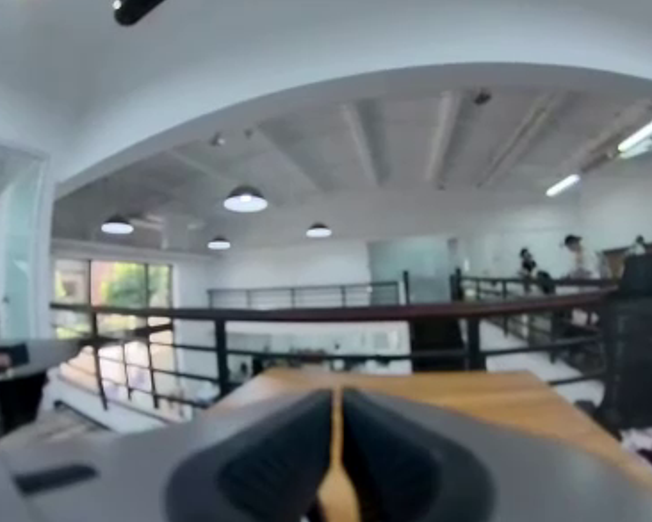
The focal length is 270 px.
(1) How far is the spot at pixel (508, 216) from where the picture was taken?
Solution: About 4.93 m
(2) Answer this for the image: the spot at pixel (182, 118) closer to the camera than the spot at pixel (462, 239)?
Solution: Yep
(3) How far off is the spot at pixel (462, 239) from the spot at pixel (414, 109)?
Solution: About 2.81 m
(4) Is the spot at pixel (490, 77) more in the foreground than the spot at pixel (547, 253)?
Solution: Yep
(5) Identify whichever of the spot at pixel (414, 109) and the spot at pixel (293, 157) lies farther from the camera.
Solution: The spot at pixel (293, 157)
(6) Now find how far the spot at pixel (508, 216) is from the spot at pixel (293, 157).
Solution: About 4.61 m
(7) how far apart the spot at pixel (490, 77) and the spot at pixel (182, 118)
Solution: About 1.83 m
